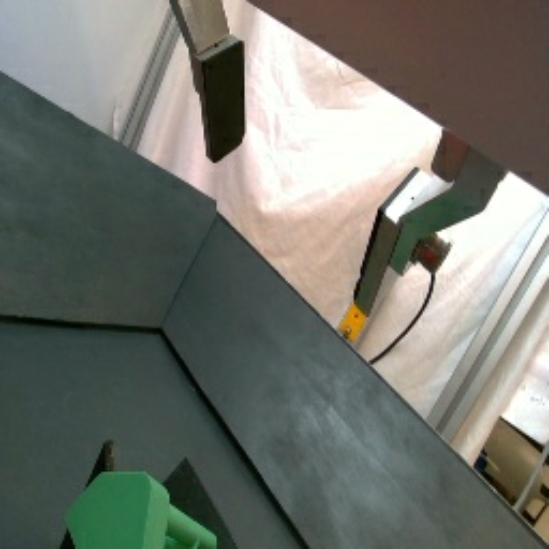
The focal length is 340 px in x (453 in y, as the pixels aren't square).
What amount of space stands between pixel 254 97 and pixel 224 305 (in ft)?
1.365

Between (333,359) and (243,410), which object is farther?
(333,359)

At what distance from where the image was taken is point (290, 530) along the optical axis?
389 millimetres

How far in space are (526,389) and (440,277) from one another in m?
0.164

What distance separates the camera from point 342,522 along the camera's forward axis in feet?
1.264

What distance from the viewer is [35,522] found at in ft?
0.784

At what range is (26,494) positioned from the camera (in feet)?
0.815

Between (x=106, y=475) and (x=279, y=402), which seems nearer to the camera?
(x=106, y=475)

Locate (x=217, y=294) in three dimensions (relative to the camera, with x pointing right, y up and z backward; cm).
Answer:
(-8.4, -2.3, -56.1)

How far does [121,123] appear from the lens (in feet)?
3.217

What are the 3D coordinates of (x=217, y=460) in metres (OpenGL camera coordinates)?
(-0.061, -0.165, -0.402)

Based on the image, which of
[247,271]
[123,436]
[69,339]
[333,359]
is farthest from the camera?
[247,271]

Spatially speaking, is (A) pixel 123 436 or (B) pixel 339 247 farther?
(B) pixel 339 247

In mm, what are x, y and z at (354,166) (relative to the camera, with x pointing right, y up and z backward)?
(163, 155, -629)

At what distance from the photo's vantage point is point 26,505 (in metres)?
0.243

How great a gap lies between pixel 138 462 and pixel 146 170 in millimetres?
339

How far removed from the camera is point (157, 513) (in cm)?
16.3

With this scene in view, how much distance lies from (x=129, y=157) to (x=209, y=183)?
0.319 meters

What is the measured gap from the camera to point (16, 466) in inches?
10.15

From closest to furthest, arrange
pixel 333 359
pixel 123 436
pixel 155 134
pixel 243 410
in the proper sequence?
1. pixel 123 436
2. pixel 243 410
3. pixel 333 359
4. pixel 155 134

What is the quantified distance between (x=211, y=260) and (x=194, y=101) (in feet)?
1.501

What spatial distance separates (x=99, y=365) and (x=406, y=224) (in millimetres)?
390

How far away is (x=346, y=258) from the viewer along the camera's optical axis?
0.622 m
